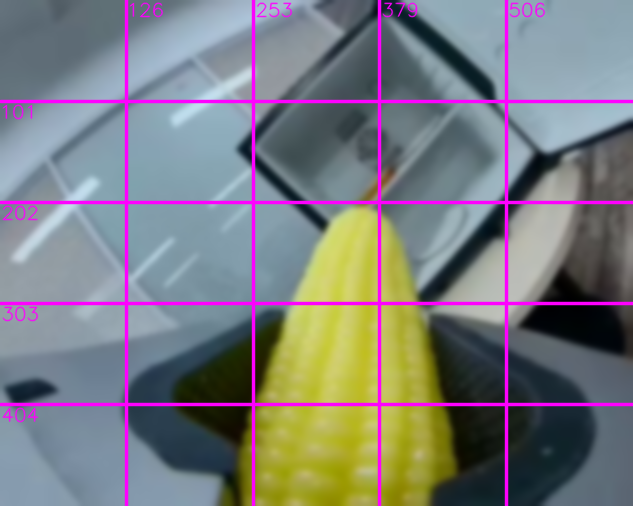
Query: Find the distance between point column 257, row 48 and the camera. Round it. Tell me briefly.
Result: About 163 centimetres from the camera.
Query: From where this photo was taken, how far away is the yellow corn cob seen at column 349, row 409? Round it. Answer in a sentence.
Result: I'd estimate 7 centimetres.
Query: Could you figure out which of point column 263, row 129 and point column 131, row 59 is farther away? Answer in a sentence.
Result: Point column 131, row 59 is further.
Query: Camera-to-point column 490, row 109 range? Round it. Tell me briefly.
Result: Roughly 40 centimetres.
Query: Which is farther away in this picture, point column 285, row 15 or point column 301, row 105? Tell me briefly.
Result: Farther: point column 285, row 15
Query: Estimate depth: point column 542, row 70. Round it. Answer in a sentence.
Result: It's 26 centimetres away.
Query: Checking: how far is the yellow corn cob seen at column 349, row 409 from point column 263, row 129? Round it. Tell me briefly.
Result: ~49 centimetres
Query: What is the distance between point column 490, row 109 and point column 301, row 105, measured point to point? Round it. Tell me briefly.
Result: Just about 36 centimetres.
